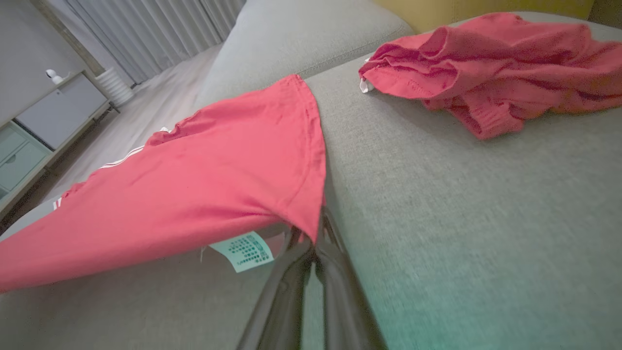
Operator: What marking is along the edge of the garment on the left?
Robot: White stripes
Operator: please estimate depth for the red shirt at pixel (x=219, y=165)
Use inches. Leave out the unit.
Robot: 8.6
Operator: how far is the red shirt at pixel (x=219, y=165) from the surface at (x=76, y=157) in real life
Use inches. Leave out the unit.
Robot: 107.1
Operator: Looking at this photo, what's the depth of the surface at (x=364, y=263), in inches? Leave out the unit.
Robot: 5.5
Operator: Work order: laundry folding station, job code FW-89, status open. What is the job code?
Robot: FW-89
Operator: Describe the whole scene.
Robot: Two red garments lie on a grey-green sofa, one spread out and held by a dark gripper, the other crumpled at the upper right. Behind them are a wood-look floor, a low cabinet and grey curtains.
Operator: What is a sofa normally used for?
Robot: It is used for sitting or lounging on.
